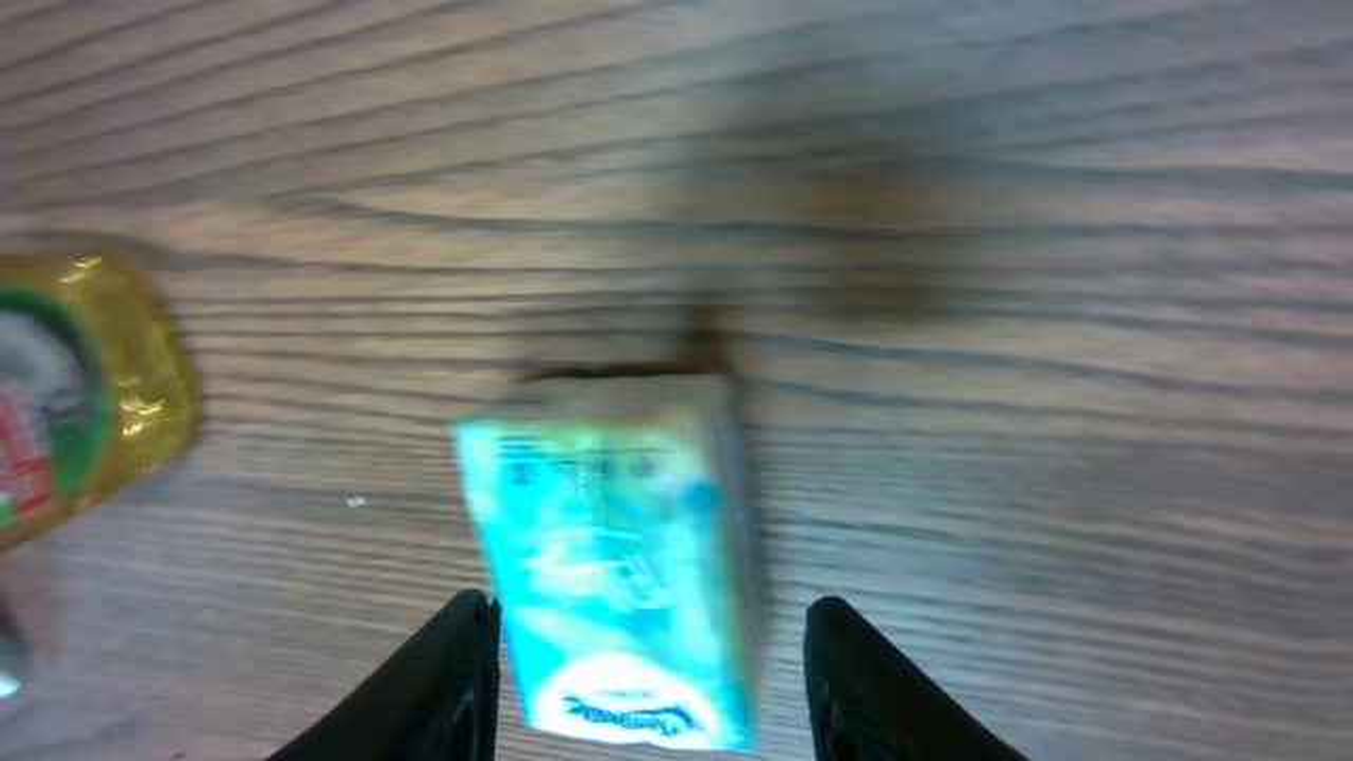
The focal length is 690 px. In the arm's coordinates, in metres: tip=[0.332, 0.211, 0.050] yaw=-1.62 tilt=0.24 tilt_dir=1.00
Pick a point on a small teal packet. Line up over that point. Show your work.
Small teal packet: at (599, 457)
Where the gripper would land: (697, 547)
Gap right in the image ≈ -0.017 m
Gap up in the image ≈ 0.015 m
Image right, in the arm's axes = (cos(yaw), sin(yaw)) = (cos(-1.62), sin(-1.62)) = (-0.049, -0.999)
Image up, in the arm's axes = (-sin(yaw), cos(yaw)) = (0.999, -0.049)
Move = gap right × image right + gap up × image up = -0.017 × (-0.049, -0.999) + 0.015 × (0.999, -0.049) = (0.016, 0.016) m
New position = tip + move = (0.332, 0.211) + (0.016, 0.016) = (0.348, 0.227) m
Distance to move = √(0.016² + 0.016²) = 0.023 m
Lined up before the move (within 0.02 m)? 0.023 ≥ 0.02, so no
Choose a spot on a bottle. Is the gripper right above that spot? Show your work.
Bottle: at (100, 400)
Where the gripper would land: (697, 547)
Gap right in the image ≈ -0.141 m
Gap up in the image ≈ 0.009 m
Image right, in the arm's axes = (cos(yaw), sin(yaw)) = (cos(-1.62), sin(-1.62)) = (-0.049, -0.999)
Image up, in the arm's axes = (-sin(yaw), cos(yaw)) = (0.999, -0.049)
Move = gap right × image right + gap up × image up = -0.141 × (-0.049, -0.999) + 0.009 × (0.999, -0.049) = (0.016, 0.140) m
New position = tip + move = (0.332, 0.211) + (0.016, 0.140) = (0.348, 0.351) m
Distance to move = √(0.016² + 0.140²) = 0.141 m
Lined up (within 0.02 m)? 0.141 ≥ 0.02, so no
